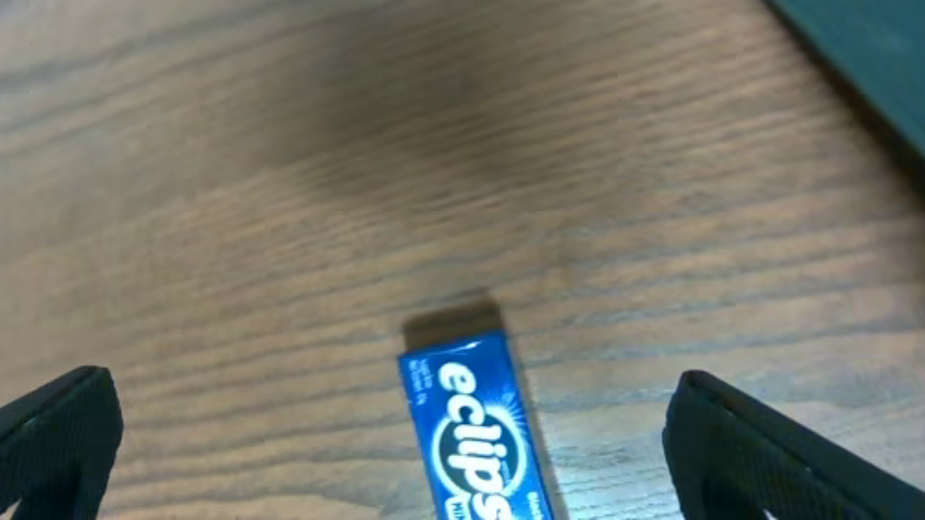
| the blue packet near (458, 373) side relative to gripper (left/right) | Right. |
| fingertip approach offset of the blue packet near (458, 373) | 8 cm. |
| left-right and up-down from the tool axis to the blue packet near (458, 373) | 2 cm to the right, 7 cm down. |
